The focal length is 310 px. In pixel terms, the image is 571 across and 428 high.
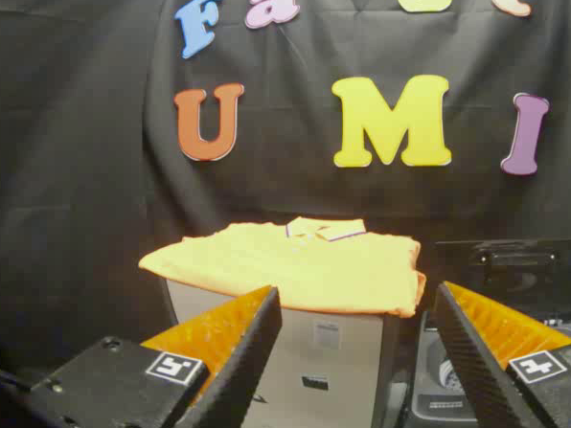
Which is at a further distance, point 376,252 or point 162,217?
point 162,217

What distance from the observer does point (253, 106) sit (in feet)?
3.235

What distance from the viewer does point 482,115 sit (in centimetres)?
73.5

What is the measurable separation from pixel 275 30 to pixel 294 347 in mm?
1065

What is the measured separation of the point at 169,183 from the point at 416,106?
36.99 inches

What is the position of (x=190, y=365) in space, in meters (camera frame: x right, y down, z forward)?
(-0.034, 0.056, 0.083)

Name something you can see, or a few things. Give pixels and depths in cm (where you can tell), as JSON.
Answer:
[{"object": "washer", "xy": [459, 395]}, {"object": "folded shirt", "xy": [296, 266], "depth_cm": 44.8}, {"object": "cabinet", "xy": [325, 386], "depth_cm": 39.1}]

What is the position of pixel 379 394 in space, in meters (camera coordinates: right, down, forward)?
(0.117, 0.328, 0.382)

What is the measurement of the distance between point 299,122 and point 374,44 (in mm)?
376

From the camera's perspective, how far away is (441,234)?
2.900ft

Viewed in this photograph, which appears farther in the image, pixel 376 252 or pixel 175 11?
pixel 175 11

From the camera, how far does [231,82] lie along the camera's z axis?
1.000 metres

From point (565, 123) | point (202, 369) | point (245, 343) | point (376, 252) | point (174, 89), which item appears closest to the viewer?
point (202, 369)

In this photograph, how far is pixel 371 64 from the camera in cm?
81.2

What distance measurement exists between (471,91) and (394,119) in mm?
269

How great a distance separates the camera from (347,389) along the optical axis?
0.378 m

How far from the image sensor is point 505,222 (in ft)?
2.647

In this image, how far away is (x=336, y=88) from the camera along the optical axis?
0.865 meters
